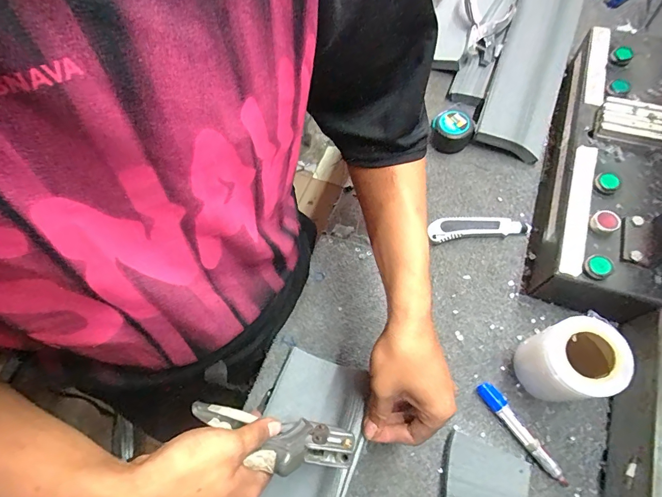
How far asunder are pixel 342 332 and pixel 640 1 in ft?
2.844

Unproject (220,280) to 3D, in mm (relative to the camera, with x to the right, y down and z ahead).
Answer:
(-96, 28, 332)

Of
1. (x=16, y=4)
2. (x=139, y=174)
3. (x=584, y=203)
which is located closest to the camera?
(x=16, y=4)

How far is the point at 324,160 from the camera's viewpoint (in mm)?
614

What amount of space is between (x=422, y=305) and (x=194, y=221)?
0.210 meters

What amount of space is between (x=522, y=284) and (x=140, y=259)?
0.472 meters

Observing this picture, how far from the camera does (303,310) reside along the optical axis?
526 millimetres

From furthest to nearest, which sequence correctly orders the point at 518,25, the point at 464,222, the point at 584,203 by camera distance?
the point at 518,25
the point at 464,222
the point at 584,203

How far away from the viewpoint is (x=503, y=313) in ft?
1.658

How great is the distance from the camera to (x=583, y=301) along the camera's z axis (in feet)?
1.514

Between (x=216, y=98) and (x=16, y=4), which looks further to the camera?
(x=216, y=98)

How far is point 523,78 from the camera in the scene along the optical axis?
65.9 cm

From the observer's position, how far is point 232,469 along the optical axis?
0.292 meters

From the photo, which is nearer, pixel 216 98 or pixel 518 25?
pixel 216 98

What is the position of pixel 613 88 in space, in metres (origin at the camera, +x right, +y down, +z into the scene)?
(0.397, -0.224, 0.533)

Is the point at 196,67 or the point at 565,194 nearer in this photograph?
the point at 196,67

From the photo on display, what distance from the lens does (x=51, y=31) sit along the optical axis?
0.525 feet

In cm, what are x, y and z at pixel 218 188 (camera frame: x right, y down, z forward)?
(-7.7, -4.1, 25.7)

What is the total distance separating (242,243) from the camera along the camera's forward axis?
31.7cm

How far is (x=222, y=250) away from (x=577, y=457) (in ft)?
1.482

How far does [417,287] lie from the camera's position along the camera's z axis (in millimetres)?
350

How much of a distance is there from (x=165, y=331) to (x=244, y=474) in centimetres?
13.3

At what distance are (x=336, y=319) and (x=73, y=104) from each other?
40.3 cm
